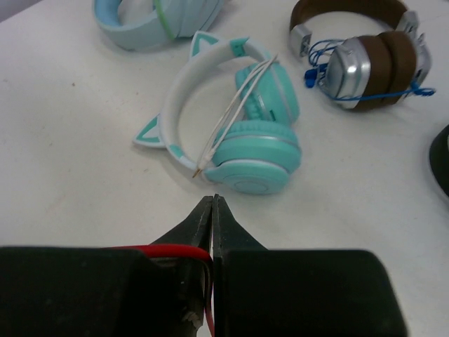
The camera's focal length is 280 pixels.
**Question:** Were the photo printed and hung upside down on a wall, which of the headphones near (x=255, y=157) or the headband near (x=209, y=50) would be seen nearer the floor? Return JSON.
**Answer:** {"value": "the headband"}

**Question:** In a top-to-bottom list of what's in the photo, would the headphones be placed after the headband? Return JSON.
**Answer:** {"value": "yes"}

